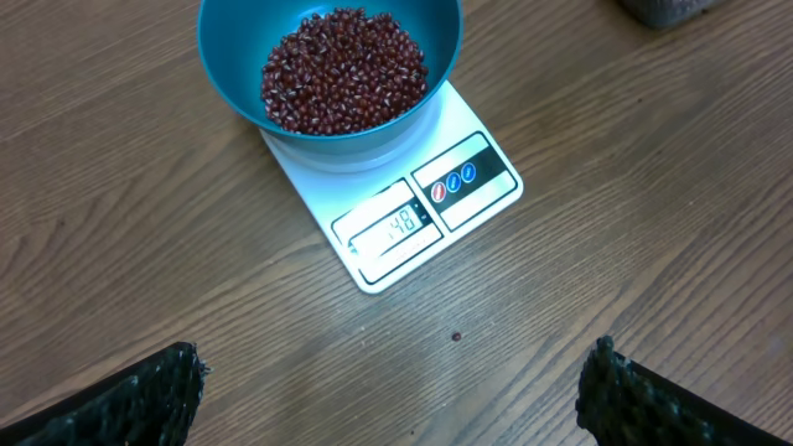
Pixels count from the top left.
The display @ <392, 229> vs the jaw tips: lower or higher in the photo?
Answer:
higher
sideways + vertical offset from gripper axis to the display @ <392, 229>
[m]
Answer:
left by 0.004 / down by 0.066
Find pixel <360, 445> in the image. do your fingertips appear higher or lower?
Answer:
higher
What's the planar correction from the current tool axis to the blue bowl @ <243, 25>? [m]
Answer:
left by 0.109 / up by 0.074
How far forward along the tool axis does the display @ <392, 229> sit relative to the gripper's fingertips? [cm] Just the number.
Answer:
20.1
